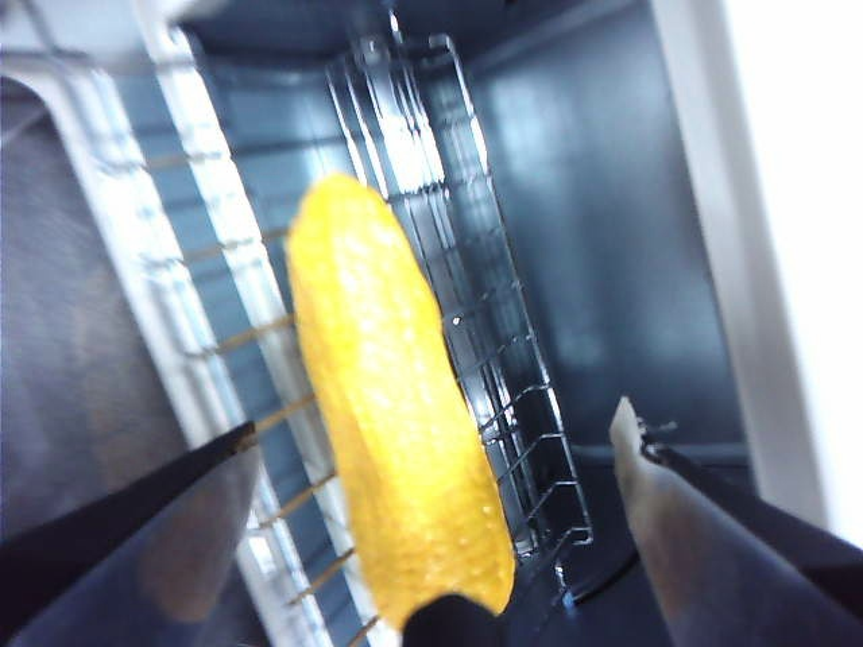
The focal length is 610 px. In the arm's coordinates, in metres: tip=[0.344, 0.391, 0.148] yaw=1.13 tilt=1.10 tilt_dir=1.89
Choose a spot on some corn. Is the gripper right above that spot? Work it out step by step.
Corn: pixel (411, 464)
Spot straight below the gripper: (126, 457)
Error right in the picture ≈ 0.025 m
Error up in the picture ≈ -0.004 m
Picture right, in the arm's axes = (cos(yaw), sin(yaw)) = (cos(1.13), sin(1.13)) = (0.427, 0.904)
Picture up, in the arm's axes = (-sin(yaw), cos(yaw)) = (-0.904, 0.427)
Move = error right × picture right + error up × picture up = 0.025 × (0.427, 0.904) + (-0.004) × (-0.904, 0.427) = (0.014, 0.021) m
New position = tip + move = (0.344, 0.391) + (0.014, 0.021) = (0.358, 0.412) m
Distance to move = √(0.014² + 0.021²) = 0.025 m
Lined up (within 0.02 m)? 0.025 ≥ 0.02, so no
